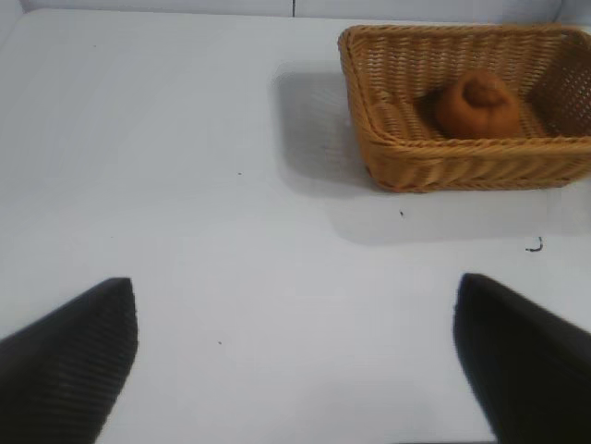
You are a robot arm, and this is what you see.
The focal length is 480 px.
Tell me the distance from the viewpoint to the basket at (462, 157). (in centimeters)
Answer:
40.6 centimeters
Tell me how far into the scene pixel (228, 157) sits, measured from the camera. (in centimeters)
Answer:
49.6 centimeters
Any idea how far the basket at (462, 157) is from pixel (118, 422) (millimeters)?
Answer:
334 millimeters
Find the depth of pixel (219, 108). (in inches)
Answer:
21.5 inches
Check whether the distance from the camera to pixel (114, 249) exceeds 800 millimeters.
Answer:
No
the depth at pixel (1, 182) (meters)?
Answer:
0.461 meters
